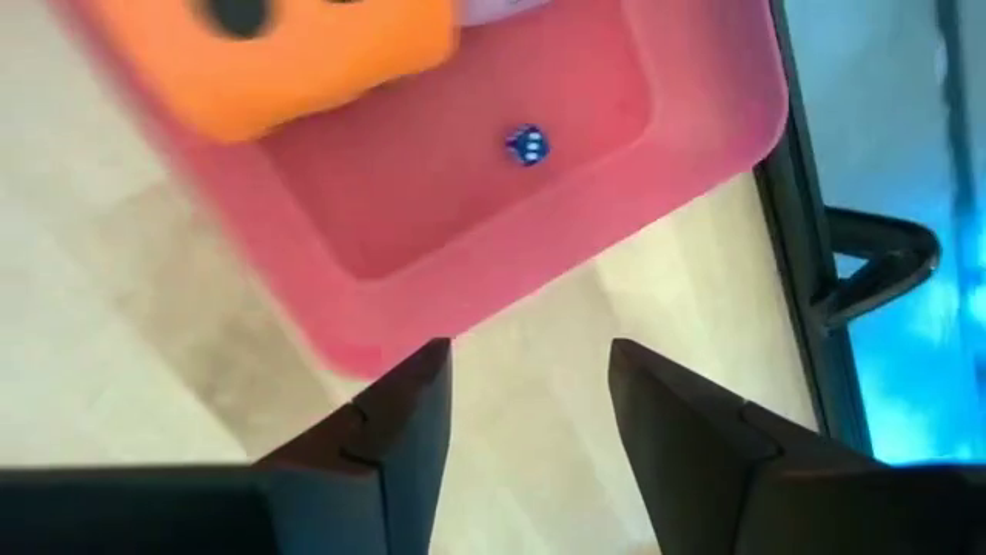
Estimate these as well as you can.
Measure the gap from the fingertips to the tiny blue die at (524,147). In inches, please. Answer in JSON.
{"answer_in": 5.4}
